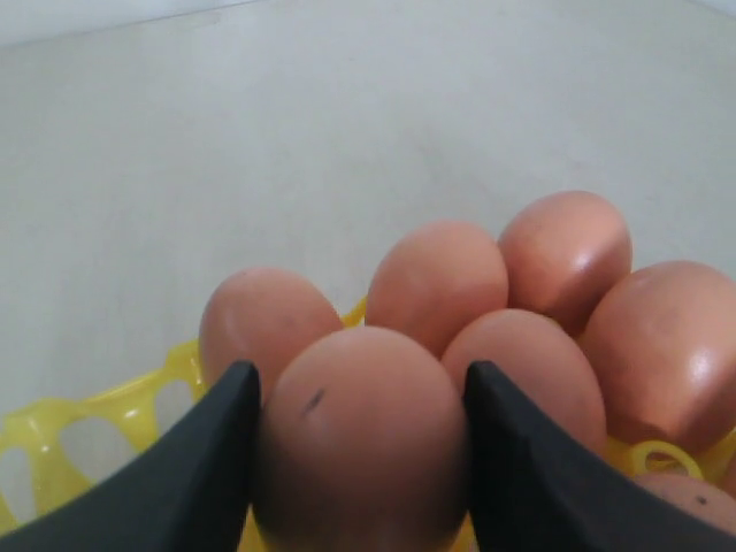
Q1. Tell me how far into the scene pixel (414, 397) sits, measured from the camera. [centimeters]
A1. Somewhere near 10.2 centimeters.

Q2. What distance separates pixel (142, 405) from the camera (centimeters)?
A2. About 17.8 centimeters.

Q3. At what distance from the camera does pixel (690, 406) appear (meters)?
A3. Depth: 0.134 meters.

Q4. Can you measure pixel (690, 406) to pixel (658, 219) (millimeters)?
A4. I'd say 170 millimeters.

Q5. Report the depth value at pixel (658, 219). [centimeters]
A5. The depth is 28.0 centimeters.

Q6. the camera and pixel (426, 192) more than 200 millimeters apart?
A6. Yes

